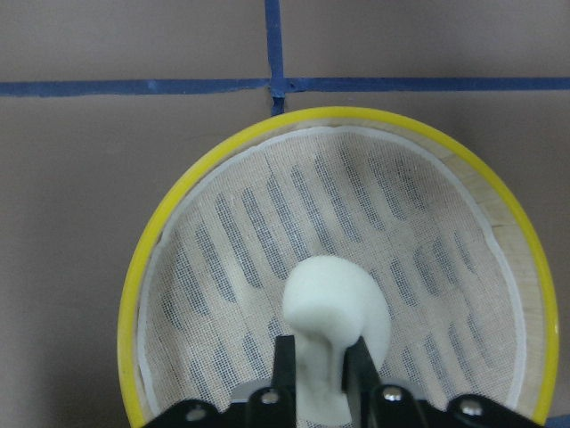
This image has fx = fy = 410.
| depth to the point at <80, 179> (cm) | 24.4 |
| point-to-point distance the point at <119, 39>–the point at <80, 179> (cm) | 9.1 |
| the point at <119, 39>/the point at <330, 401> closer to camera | point at <330, 401> |
